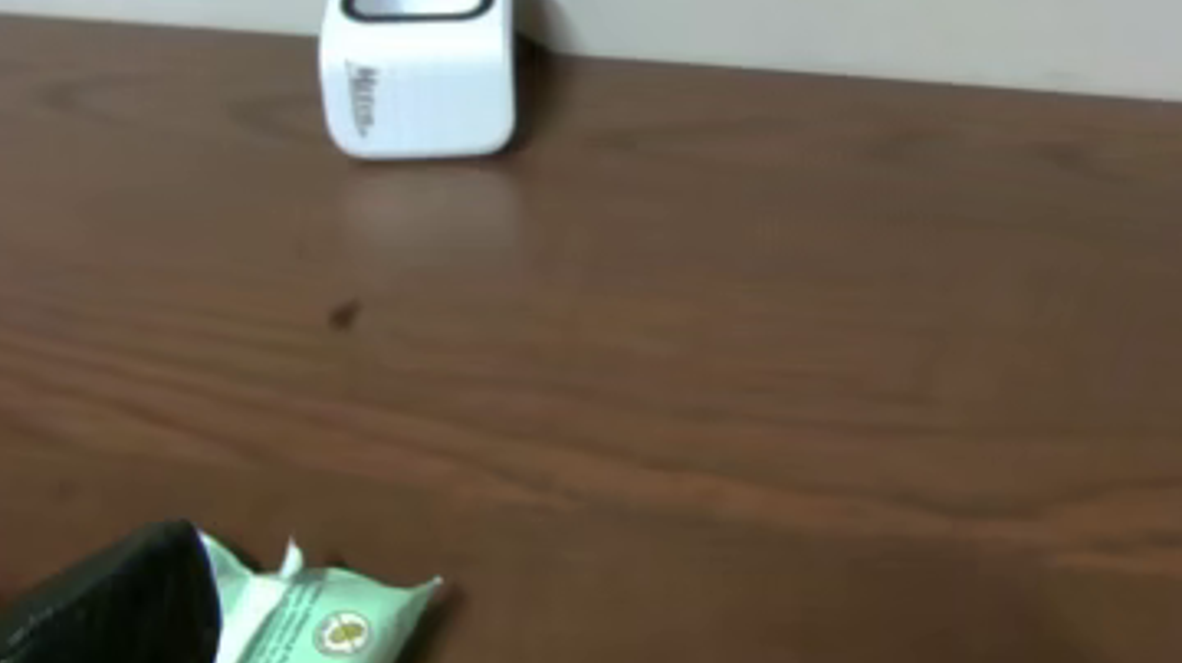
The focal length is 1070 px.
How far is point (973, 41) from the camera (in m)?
0.598
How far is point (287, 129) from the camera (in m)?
0.540
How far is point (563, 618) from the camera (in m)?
0.291
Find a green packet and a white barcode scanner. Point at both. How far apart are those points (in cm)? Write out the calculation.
Green packet: at (316, 625), depth ≈ 25.5 cm
White barcode scanner: at (418, 34), depth ≈ 48.7 cm
Offset across the image ≈ 18.7 cm
Depth offset = 48.7 - 25.5 = 23.2 cm
Straight-line distance = √(offset across the image² + depth offset²) = √(18.7² + 23.2²) = 29.8 cm
